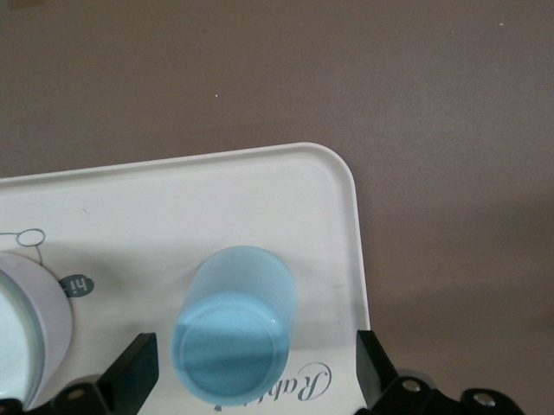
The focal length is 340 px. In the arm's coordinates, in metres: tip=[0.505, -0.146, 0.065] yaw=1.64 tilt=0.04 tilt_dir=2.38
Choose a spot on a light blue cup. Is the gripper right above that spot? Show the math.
Light blue cup: at (234, 326)
Spot straight below the gripper: (258, 337)
Gap right in the image ≈ -0.011 m
Gap up in the image ≈ 0.011 m
Image right, in the arm's axes = (cos(yaw), sin(yaw)) = (cos(1.64), sin(1.64)) = (-0.069, 0.998)
Image up, in the arm's axes = (-sin(yaw), cos(yaw)) = (-0.998, -0.069)
Move = gap right * image right + gap up * image up = -0.011 * (-0.069, 0.998) + 0.011 * (-0.998, -0.069) = (-0.010, -0.012) m
Target = tip + move = (0.505, -0.146) + (-0.010, -0.012) = (0.495, -0.158) m
Length of the move = sqrt((-0.010)^2 + (-0.012)^2) = 0.016 m
Lined up (within 0.02 m)? 0.016 < 0.02, so yes
